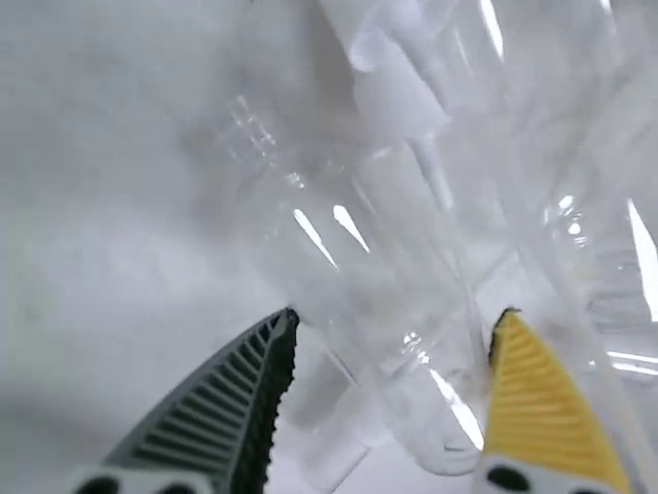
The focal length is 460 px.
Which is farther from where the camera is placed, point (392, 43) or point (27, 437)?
point (27, 437)

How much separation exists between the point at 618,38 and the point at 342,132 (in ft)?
0.24

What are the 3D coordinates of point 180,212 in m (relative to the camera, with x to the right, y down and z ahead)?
(-0.043, -0.010, 0.133)

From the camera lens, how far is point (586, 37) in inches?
4.64

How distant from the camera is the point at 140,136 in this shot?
0.12m

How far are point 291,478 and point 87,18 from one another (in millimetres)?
165

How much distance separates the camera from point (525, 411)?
0.09 metres

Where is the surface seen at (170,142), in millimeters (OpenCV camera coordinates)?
(-42, -28, 124)

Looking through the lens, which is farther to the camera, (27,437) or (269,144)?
(27,437)

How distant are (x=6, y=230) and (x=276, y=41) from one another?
3.71 inches

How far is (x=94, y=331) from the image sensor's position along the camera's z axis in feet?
0.50

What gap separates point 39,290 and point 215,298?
0.177ft

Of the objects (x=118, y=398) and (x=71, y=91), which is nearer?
(x=71, y=91)

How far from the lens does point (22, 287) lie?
14.3 cm

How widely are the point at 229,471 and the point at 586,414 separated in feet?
0.22

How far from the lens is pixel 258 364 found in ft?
0.34

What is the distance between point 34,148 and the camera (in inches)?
4.90

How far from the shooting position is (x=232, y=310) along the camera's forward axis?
148 mm

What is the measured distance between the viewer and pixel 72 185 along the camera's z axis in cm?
12.9

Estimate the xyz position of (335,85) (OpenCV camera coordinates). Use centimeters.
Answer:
(0.2, -4.3, 12.3)

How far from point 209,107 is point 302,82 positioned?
0.03 m
